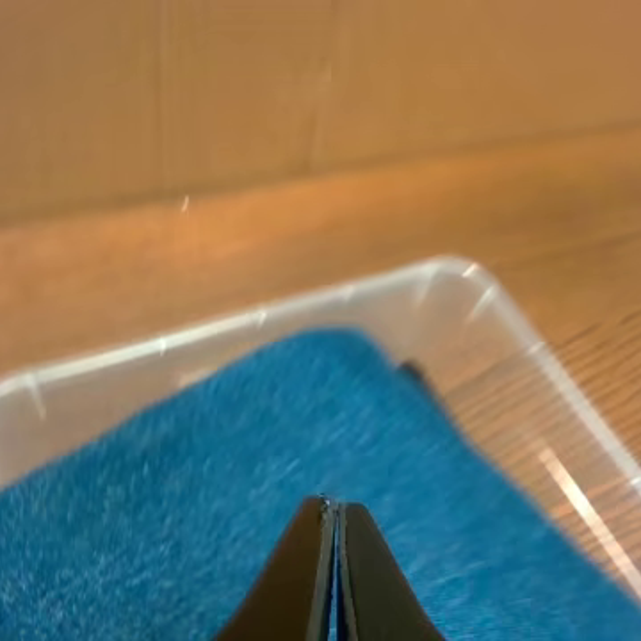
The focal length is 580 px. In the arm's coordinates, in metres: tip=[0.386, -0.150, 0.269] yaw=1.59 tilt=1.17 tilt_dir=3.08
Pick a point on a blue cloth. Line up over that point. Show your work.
Blue cloth: at (114, 549)
Going straight down, the gripper lands: below the image
Offset right in the image ≈ -0.055 m
Offset up in the image ≈ 0.038 m
Image right, in the arm's axes = (cos(yaw), sin(yaw)) = (cos(1.59), sin(1.59)) = (-0.019, 1.000)
Image up, in the arm's axes = (-sin(yaw), cos(yaw)) = (-1.000, -0.019)
Move = offset right * image right + offset up * image up = -0.055 * (-0.019, 1.000) + 0.038 * (-1.000, -0.019) = (-0.037, -0.056) m
Target = tip + move = (0.386, -0.150) + (-0.037, -0.056) = (0.349, -0.206) m
Length of the move = sqrt((-0.037)^2 + (-0.056)^2) = 0.067 m
Lined up before moving (within 0.02 m)? 0.067 >= 0.02, so no
